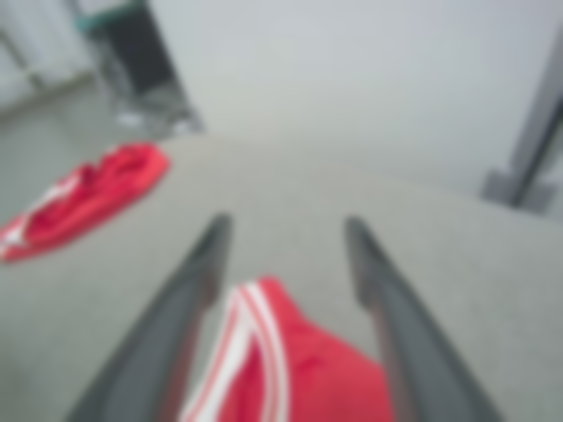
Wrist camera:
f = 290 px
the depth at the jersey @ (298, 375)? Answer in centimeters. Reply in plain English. That's 18.5 centimeters.
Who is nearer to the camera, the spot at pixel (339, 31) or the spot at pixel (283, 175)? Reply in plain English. I'd say the spot at pixel (283, 175).
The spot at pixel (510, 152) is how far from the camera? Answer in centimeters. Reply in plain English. I'd estimate 48.6 centimeters.
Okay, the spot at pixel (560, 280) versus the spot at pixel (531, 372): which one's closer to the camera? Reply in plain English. The closer one is the spot at pixel (531, 372).
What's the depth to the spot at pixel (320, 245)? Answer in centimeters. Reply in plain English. The spot at pixel (320, 245) sits about 29.6 centimeters away.
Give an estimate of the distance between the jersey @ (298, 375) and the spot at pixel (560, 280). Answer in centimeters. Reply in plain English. Estimated: 23.2 centimeters.
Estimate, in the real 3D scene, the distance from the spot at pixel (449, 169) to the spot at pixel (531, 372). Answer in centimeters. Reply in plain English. Straight line: 47.8 centimeters.
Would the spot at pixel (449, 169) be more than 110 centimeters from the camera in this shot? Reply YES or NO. NO
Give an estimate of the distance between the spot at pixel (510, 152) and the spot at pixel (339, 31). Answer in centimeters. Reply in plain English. About 39.0 centimeters.
